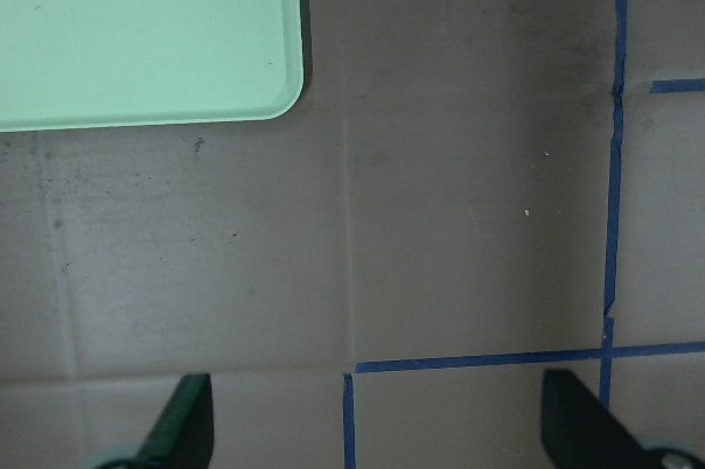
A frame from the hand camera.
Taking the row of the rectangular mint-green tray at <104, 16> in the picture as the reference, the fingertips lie below it.
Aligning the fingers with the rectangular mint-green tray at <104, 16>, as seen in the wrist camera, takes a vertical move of 16.7 centimeters up.
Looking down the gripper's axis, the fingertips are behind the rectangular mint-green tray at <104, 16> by 28.4 centimeters.
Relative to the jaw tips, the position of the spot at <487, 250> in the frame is higher.
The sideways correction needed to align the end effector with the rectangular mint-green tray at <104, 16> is 19.6 centimeters left.
